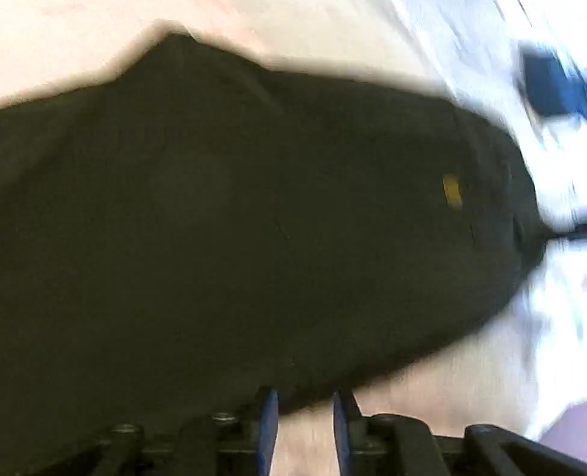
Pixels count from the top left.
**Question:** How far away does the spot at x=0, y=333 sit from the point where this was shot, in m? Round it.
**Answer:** Its depth is about 0.15 metres.

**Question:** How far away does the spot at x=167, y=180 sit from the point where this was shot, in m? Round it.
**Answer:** Its depth is about 0.21 metres.

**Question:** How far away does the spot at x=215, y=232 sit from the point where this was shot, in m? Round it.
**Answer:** Its depth is about 0.21 metres.

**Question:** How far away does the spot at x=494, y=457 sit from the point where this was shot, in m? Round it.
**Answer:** Its depth is about 0.07 metres.

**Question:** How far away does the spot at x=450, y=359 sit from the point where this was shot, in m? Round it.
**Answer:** Its depth is about 0.26 metres.

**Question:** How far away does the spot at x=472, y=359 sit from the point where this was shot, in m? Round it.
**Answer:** Its depth is about 0.27 metres.

